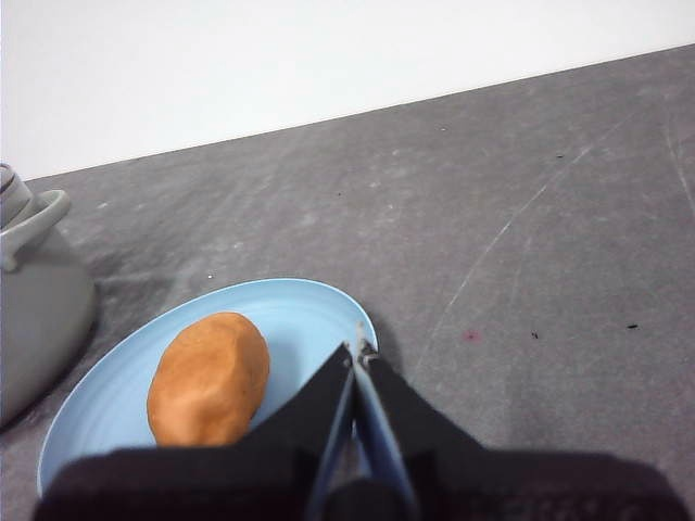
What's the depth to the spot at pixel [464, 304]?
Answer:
33.1 cm
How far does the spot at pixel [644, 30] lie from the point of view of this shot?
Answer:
64.9 cm
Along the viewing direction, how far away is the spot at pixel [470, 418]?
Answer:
25.6 cm
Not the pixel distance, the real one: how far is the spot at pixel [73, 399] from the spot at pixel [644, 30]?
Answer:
76.2 cm
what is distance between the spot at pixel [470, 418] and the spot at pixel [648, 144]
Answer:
34.0 cm
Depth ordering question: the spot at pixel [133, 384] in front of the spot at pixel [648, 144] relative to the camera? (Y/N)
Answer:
Y
